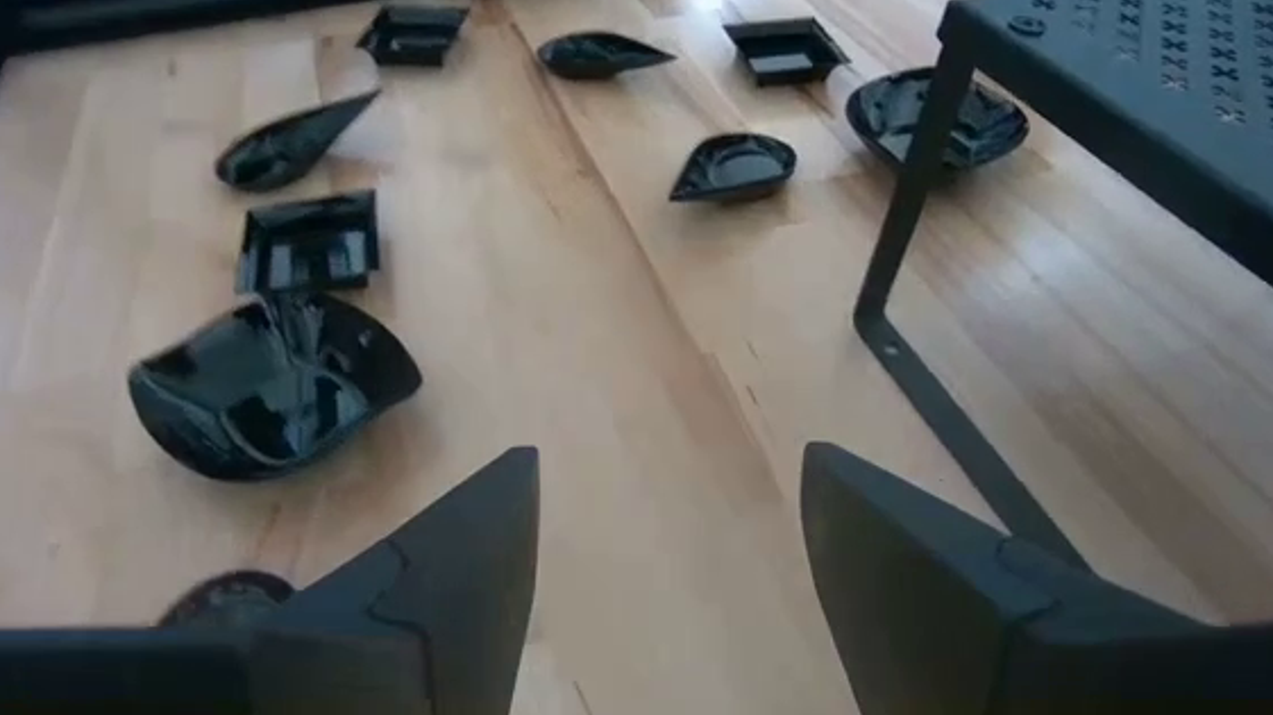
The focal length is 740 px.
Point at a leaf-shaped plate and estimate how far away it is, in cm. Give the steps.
Location: (273, 155)
Endpoints: (225, 180), (361, 112)
Size in pixels = √((361 − 225)² + (180 − 112)²) = 152 px
True size ≈ 7.9 cm
Depth = focal length × true size ÷ size in pixels = 740 × 7.9 ÷ 152 = 38.5 cm
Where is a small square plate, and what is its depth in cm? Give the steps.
Location: (307, 250)
Endpoints: (241, 246), (375, 238)
Size in pixels = √((375 − 241)² + (246 − 238)²) = 134 px
True size ≈ 6.2 cm
Depth = focal length × true size ÷ size in pixels = 740 × 6.2 ÷ 134 = 34.2 cm
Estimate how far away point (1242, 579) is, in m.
0.236
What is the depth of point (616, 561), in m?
0.244
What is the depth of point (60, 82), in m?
0.470
